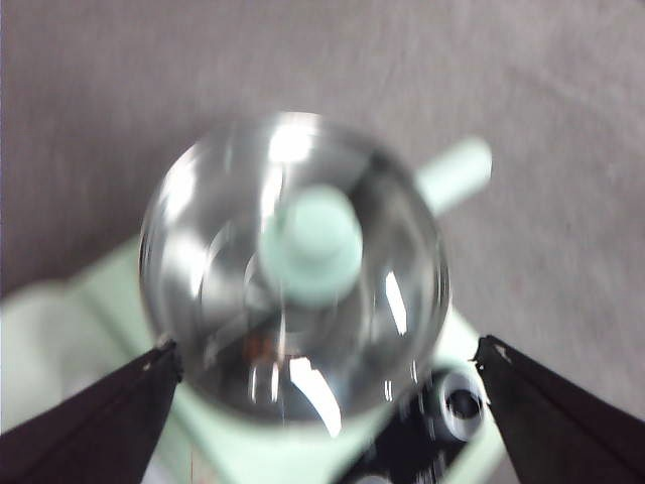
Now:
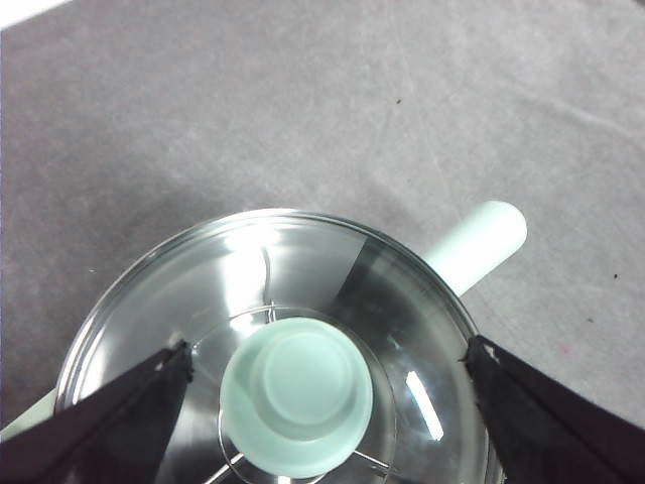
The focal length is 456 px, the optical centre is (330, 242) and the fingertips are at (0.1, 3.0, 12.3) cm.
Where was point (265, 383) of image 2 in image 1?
[295, 229]
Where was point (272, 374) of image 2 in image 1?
[299, 224]
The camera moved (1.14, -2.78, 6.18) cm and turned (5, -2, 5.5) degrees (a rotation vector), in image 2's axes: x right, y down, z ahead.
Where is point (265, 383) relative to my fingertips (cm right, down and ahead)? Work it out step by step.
Match in image 1: (295, 229)
Lens distortion: small
Corrected for the turn = (295, 229) rotated by (-5, 2, -5.5) degrees = (312, 271)
Parallax in y = 271 − 383 = -112 px
Pixels from centre = 271 − 242 = 29 px
Depth = (focal length × move down − pixels from centre × move ahead) ÷ parallax = (456 × (-2.78) − 29 × 6.18) ÷ (-112) = (-1267.68 − 179.22) ÷ (-112) = -1446.9 ÷ (-112) = 12.9 cm
Right of the camera = (x − centre x) × depth ÷ focal length = (265 − 330) × 12.9 ÷ 456 = -1.8 cm
Down from the camera = (y − centre y) × depth ÷ focal length = (383 − 242) × 12.9 ÷ 456 = 4.0 cm
From the fingertips = (right, down, depth) − fingertips = (-1.8, 4.0, 12.9) − (0.1, 3.0, 12.3) = (-1.9, 1.0, 0.6) cm
Would the fingertips close on that exact spot? maybe
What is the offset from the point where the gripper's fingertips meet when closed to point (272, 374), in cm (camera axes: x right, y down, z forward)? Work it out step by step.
Match in image 1: (299, 224)
Lens distortion: small
Corrected for the turn = (299, 224) rotated by (-5, 2, -5.5) degrees = (315, 266)
Parallax in y = 266 − 374 = -108 px
Pixels from centre = 266 − 242 = 24 px
Depth = (focal length × move down − pixels from centre × move ahead) ÷ parallax = (456 × (-2.78) − 24 × 6.18) ÷ (-108) = (-1267.68 − 148.32) ÷ (-108) = -1416 ÷ (-108) = 13.1 cm
Right of the camera = (x − centre x) × depth ÷ focal length = (272 − 330) × 13.1 ÷ 456 = -1.7 cm
Down from the camera = (y − centre y) × depth ÷ focal length = (374 − 242) × 13.1 ÷ 456 = 3.8 cm
From the fingertips = (right, down, depth) − fingertips = (-1.7, 3.8, 13.1) − (0.1, 3.0, 12.3) = (-1.8, 0.8, 0.8) cm
Would the fingertips close on that exact spot? maybe
